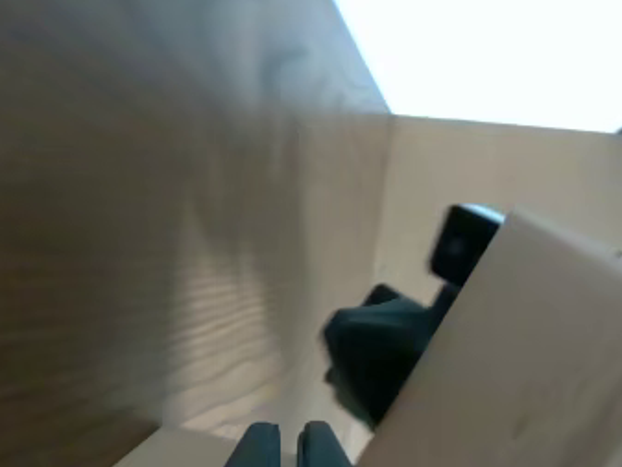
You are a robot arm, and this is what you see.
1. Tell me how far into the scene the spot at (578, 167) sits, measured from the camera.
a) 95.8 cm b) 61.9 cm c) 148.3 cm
a
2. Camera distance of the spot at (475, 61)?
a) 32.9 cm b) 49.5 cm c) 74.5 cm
c
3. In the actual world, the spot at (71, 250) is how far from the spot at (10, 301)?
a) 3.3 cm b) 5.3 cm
a
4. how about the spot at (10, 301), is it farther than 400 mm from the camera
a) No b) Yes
a
